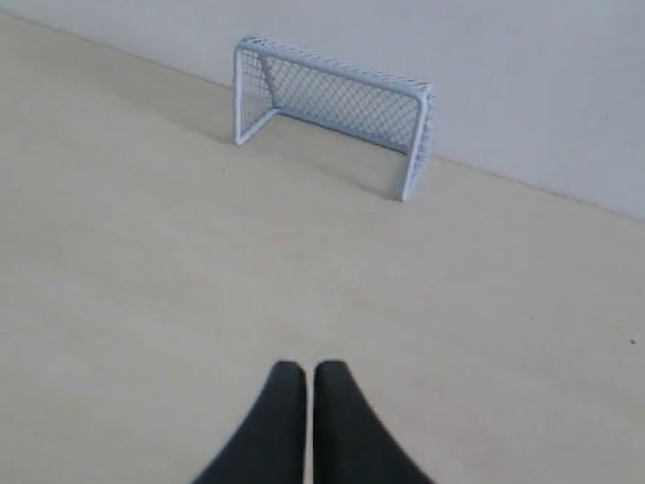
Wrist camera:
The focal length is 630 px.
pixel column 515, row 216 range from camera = 64.2 cm
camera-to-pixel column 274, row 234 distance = 59.5 cm
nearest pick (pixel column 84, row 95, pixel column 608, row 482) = pixel column 608, row 482
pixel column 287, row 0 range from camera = 66.7 cm
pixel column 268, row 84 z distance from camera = 70.7 cm
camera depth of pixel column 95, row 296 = 52.4 cm
